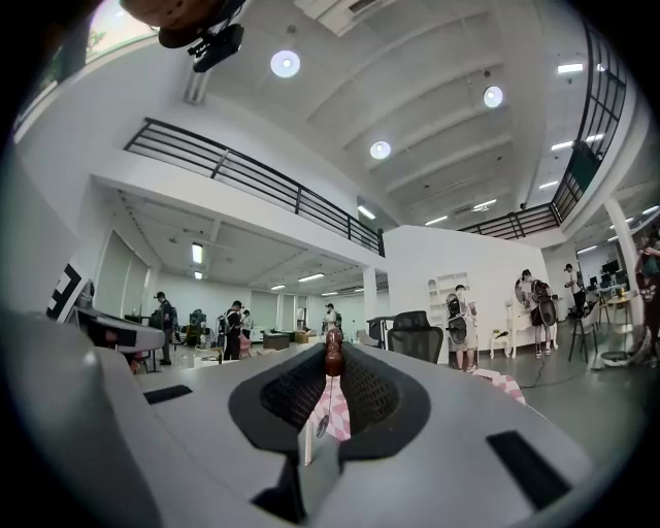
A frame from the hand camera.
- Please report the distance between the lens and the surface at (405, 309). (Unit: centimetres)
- The depth is 388.7 cm.
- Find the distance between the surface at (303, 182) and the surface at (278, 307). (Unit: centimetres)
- My estimate is 606.9 cm.
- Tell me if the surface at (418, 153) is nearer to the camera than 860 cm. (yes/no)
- Yes
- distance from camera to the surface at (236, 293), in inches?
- Estimated at 249.5 in.
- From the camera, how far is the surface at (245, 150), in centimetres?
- I'd say 242.3 cm.
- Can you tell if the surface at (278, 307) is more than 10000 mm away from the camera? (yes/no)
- No
